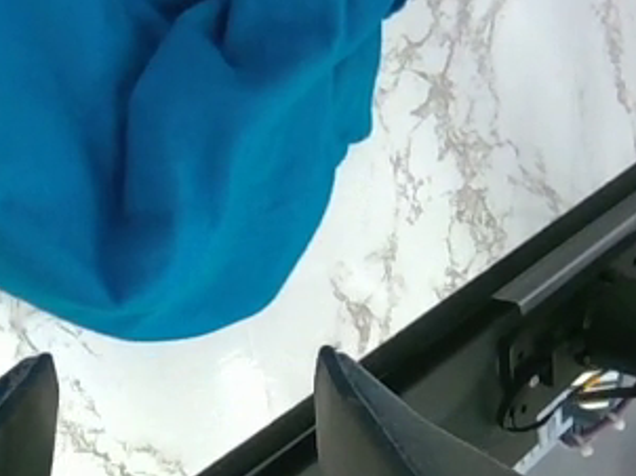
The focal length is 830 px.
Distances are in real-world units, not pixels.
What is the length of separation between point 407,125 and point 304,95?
14.8 centimetres

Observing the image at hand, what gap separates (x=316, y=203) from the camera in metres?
0.333

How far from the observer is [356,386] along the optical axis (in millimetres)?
127

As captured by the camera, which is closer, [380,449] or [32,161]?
[380,449]

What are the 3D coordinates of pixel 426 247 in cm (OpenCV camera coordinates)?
(5.7, 0.5, 45.9)

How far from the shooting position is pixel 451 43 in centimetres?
43.8

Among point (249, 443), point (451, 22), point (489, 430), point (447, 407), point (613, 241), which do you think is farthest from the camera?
point (613, 241)

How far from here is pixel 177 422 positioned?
355 millimetres

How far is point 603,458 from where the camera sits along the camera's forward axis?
0.666 m

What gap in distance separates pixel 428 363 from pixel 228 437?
0.148m

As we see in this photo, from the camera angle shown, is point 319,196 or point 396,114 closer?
point 319,196

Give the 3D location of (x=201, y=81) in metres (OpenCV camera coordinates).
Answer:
(-0.035, -0.047, 0.246)

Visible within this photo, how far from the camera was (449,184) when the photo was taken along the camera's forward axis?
46.1cm

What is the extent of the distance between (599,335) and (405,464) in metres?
0.502

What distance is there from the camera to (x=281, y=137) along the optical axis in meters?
0.292

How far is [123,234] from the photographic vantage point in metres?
0.232

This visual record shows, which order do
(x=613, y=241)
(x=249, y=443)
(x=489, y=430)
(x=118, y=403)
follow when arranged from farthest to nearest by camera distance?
1. (x=613, y=241)
2. (x=489, y=430)
3. (x=249, y=443)
4. (x=118, y=403)

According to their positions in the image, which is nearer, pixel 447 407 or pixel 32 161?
pixel 32 161

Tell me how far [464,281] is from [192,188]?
0.282 meters

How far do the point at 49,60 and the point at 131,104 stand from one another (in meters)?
0.028

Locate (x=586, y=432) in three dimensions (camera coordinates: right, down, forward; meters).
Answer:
(0.192, 0.142, 0.628)

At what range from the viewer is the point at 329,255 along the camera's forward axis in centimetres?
40.4
